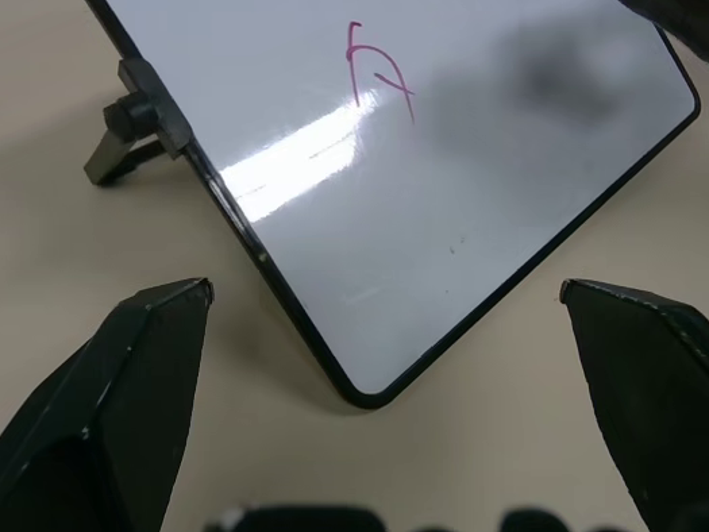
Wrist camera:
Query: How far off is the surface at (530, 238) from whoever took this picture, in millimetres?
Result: Roughly 232 mm.
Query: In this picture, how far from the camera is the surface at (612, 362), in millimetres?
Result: Close to 87 mm.
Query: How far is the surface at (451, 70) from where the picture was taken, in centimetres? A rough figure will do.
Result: Somewhere near 23 cm.
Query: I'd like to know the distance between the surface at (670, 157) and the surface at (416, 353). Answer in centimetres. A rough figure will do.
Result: Looks like 21 cm.
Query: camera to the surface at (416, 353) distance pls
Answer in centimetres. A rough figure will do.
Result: It's 20 cm away.
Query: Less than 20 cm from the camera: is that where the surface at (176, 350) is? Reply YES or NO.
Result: YES
